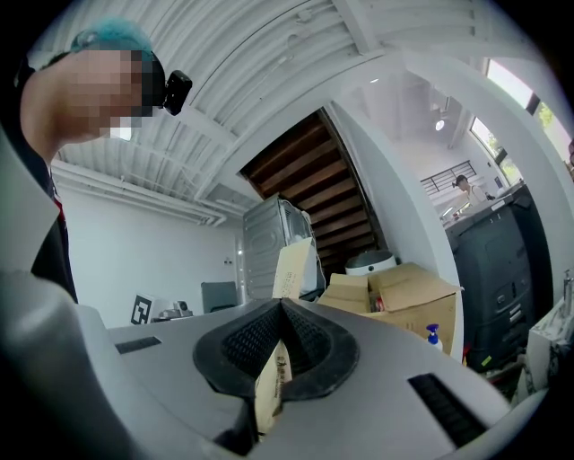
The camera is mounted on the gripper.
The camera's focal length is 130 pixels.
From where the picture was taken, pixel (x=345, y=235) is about 213.9cm away.
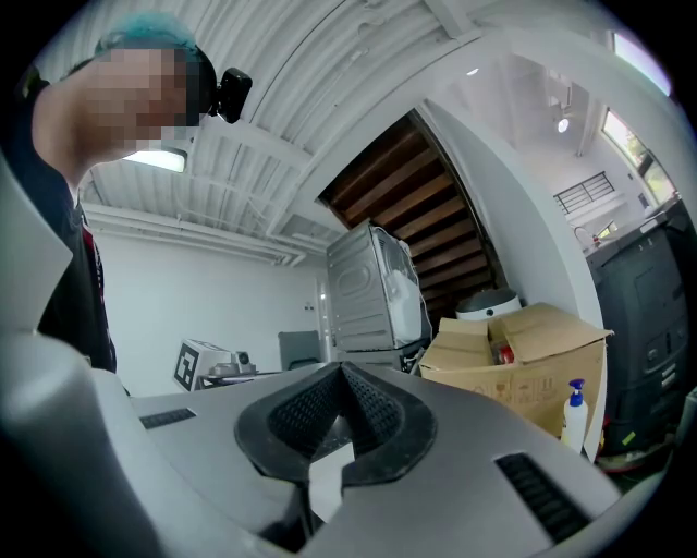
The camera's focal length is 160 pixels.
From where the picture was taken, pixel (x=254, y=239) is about 200.2cm away.
